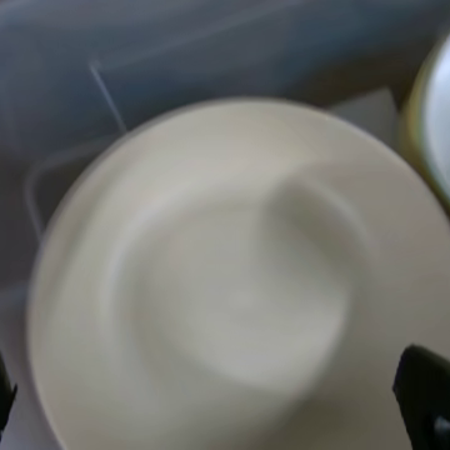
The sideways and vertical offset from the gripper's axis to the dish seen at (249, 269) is 2.4 cm to the right and 5.3 cm down.
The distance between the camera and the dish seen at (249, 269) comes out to 23.3 cm.
